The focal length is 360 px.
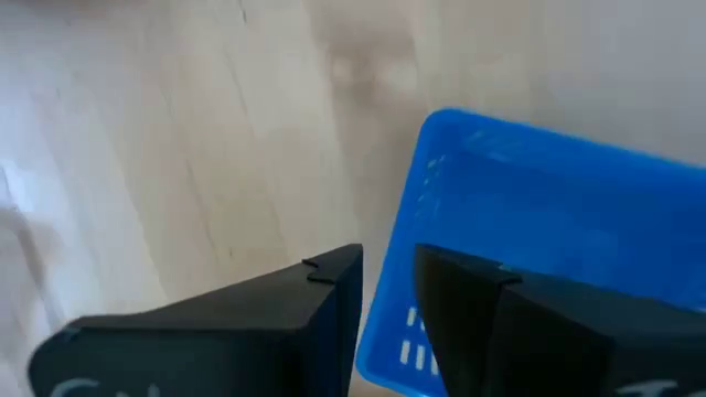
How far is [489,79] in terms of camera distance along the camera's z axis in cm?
17.3

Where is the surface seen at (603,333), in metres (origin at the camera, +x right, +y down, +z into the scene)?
(0.026, 0.014, 0.037)

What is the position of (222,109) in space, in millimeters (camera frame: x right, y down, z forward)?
(-76, -52, 203)

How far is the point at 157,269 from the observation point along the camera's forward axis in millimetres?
233

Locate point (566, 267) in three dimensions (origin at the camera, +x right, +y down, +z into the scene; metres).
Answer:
(0.100, 0.031, 0.169)

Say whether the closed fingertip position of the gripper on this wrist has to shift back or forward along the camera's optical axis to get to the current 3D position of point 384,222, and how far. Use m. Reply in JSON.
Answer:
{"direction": "forward", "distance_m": 0.088}

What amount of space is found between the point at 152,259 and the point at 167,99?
0.103 m

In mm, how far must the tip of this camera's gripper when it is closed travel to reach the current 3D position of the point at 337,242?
99

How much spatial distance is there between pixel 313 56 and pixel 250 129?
0.176 ft

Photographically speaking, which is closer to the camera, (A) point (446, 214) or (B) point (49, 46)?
(A) point (446, 214)

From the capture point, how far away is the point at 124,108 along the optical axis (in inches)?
8.48

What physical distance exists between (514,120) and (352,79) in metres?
0.084

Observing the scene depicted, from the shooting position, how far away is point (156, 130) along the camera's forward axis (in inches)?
8.42

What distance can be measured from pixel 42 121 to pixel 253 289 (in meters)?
0.264

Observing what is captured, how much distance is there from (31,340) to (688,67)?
1.454ft

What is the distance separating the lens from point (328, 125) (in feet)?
0.636

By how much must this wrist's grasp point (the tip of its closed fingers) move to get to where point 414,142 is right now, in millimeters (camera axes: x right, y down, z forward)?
(20, -50, 77)

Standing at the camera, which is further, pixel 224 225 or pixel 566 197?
pixel 224 225

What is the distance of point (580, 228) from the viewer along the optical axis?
0.165 metres

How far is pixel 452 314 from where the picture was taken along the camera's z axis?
73 mm

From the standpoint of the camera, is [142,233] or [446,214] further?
[142,233]

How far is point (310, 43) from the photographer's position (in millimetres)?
187

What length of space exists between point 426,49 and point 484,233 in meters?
0.095

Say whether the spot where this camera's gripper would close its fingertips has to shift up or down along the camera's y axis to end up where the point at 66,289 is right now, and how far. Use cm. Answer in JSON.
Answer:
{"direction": "down", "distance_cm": 4.4}

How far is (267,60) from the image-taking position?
19.3 centimetres
